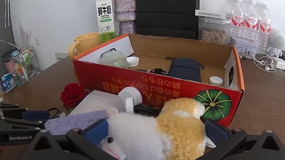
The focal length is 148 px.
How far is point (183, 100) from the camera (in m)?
0.185
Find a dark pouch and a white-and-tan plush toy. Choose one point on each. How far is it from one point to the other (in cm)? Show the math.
Dark pouch: at (186, 67), depth ≈ 31.9 cm
White-and-tan plush toy: at (157, 133), depth ≈ 12.4 cm
Offset in the image plane ≈ 10.3 cm
Depth offset = 31.9 - 12.4 = 19.5 cm
Straight-line distance = √(offset in the image plane² + depth offset²) = √(10.3² + 19.5²) = 22.1 cm
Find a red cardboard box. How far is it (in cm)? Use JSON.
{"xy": [137, 79], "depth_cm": 22.8}
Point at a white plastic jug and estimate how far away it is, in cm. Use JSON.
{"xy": [101, 101], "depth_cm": 20.3}
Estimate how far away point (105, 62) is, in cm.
33.3
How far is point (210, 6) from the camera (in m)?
0.543
